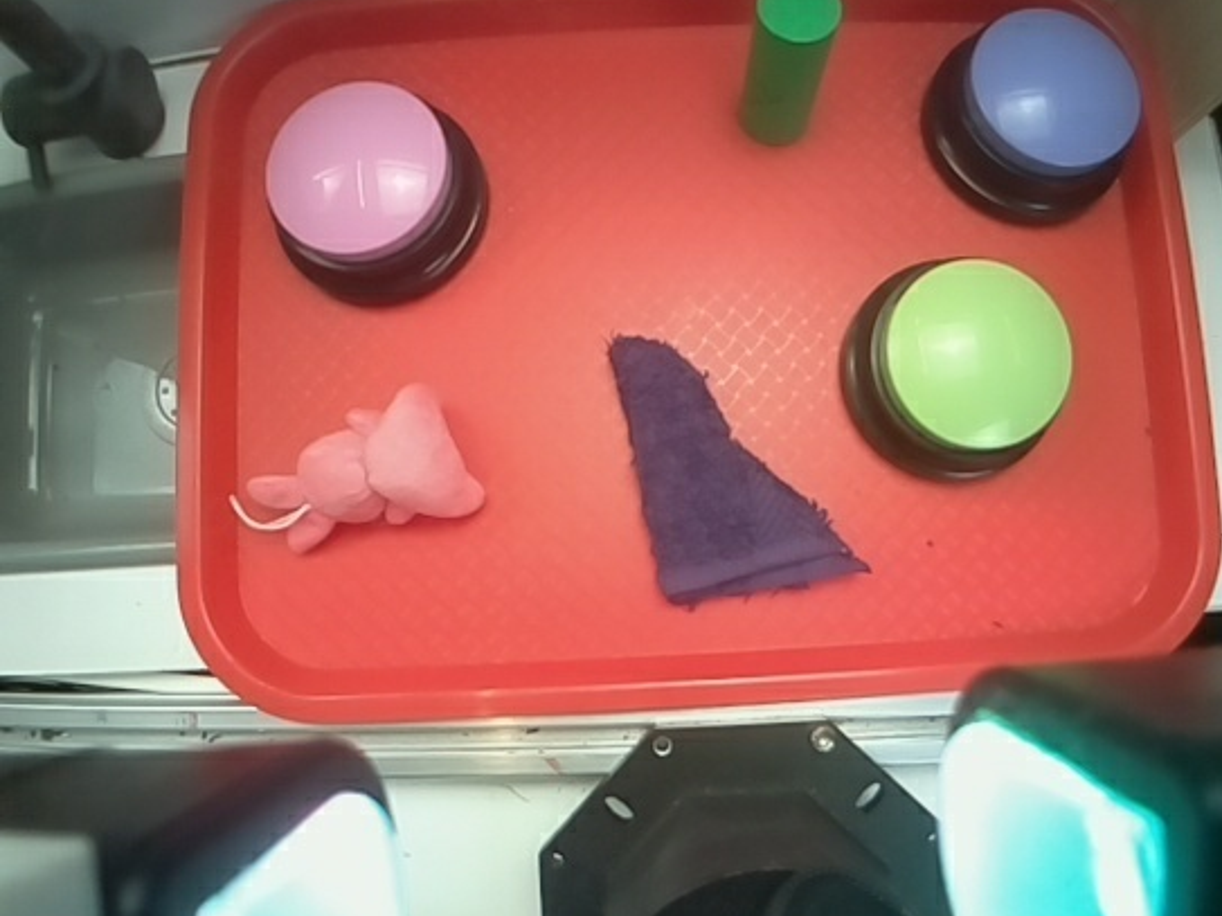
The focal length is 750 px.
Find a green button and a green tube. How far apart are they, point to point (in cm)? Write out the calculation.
Green button: at (973, 358), depth ≈ 26.5 cm
Green tube: at (786, 61), depth ≈ 25.5 cm
Difference in the image plane ≈ 12.4 cm
Depth difference = 26.5 - 25.5 = 1.0 cm
Total distance = sqrt(difference in the image plane^2 + depth difference^2) = sqrt(12.4^2 + 1.0^2) = 12.4 cm
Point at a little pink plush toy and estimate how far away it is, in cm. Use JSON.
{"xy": [381, 467], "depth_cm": 25.6}
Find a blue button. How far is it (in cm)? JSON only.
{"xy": [1049, 95], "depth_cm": 27.3}
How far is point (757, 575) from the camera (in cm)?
28.6
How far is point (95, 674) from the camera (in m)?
0.289
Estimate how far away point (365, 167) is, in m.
0.266
